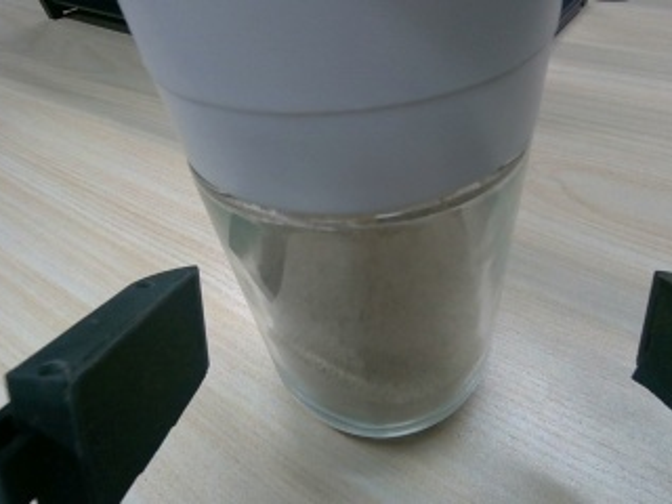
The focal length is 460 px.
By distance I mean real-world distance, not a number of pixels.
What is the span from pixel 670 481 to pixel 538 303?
0.057 meters

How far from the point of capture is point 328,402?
10.9 cm

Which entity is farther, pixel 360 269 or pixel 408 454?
pixel 408 454

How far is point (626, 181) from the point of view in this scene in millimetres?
172

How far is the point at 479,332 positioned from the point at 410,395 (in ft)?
0.069

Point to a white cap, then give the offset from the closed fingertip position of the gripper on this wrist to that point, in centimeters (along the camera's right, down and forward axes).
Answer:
(353, 118), offset (-1.7, -2.3, -5.5)

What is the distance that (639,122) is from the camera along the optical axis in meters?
0.198

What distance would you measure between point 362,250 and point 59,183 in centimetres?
19.8

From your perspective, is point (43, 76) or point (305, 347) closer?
point (305, 347)

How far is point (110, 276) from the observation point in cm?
17.3

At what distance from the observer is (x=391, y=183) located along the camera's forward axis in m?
0.062

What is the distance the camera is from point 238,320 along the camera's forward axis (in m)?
0.151

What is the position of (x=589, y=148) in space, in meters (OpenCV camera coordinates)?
(0.111, -0.046, 0.190)

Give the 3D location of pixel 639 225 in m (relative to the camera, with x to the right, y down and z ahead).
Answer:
(0.110, -0.010, 0.155)

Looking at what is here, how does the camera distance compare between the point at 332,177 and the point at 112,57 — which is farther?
the point at 112,57

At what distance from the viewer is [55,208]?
20.5 centimetres

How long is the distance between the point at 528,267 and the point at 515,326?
0.025 m

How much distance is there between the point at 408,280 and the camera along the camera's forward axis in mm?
76
